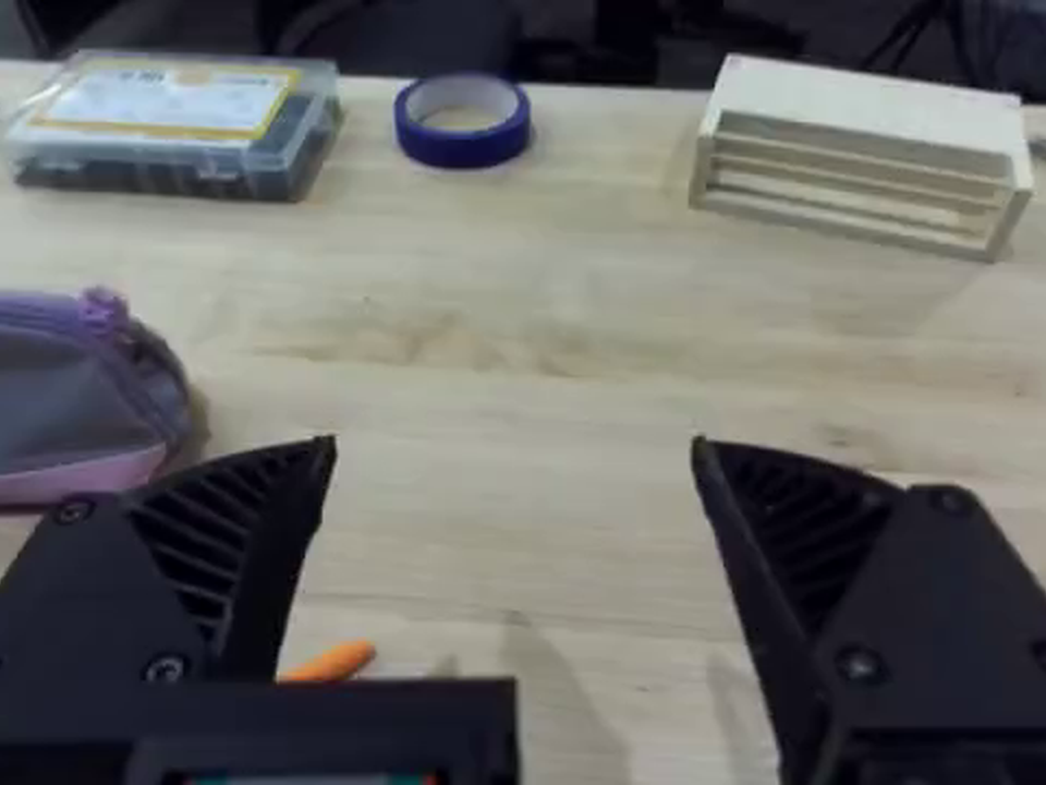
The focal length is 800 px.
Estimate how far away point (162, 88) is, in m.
0.55
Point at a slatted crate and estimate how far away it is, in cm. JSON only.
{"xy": [864, 160], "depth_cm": 48.3}
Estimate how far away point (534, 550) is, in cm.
34.5
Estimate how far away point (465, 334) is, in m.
0.44
